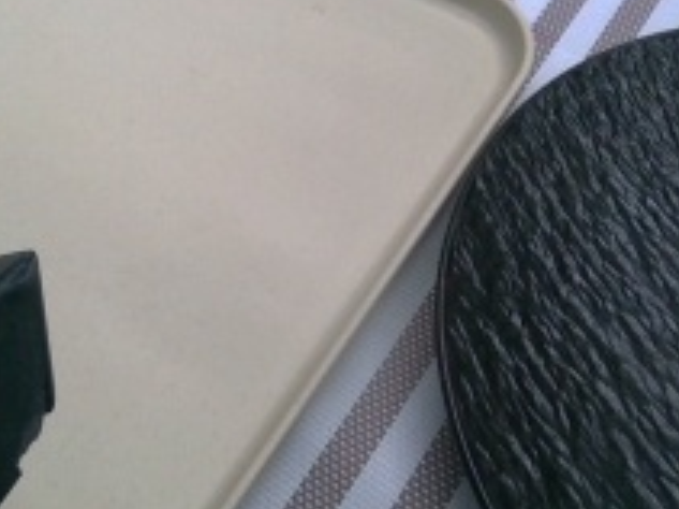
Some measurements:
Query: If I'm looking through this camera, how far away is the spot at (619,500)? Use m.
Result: 0.166m
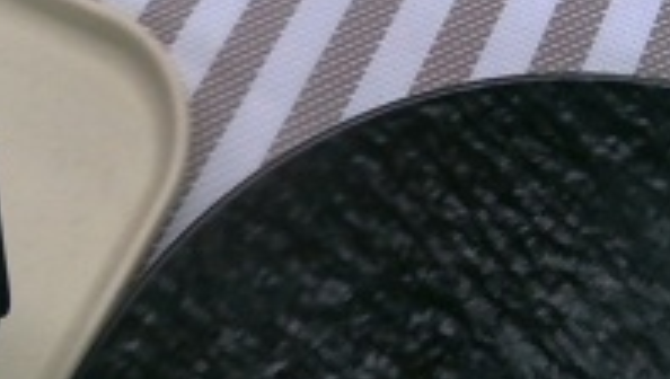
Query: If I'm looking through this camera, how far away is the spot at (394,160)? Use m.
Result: 0.147m
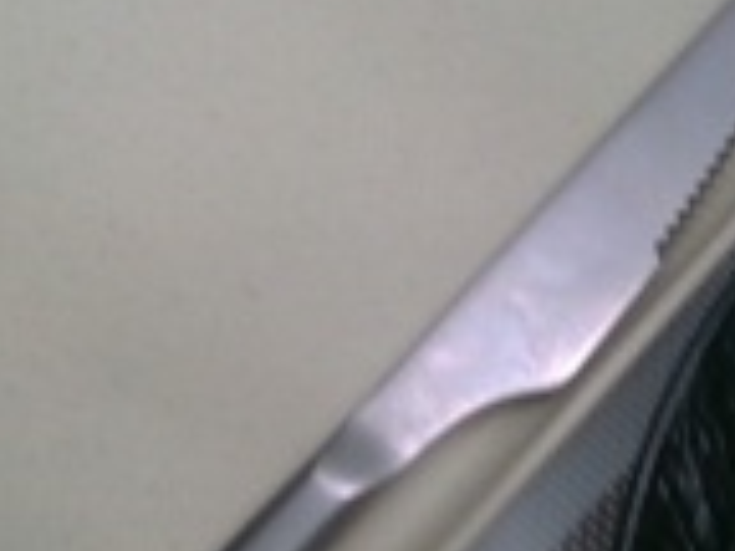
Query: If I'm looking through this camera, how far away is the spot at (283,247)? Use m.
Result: 0.181m
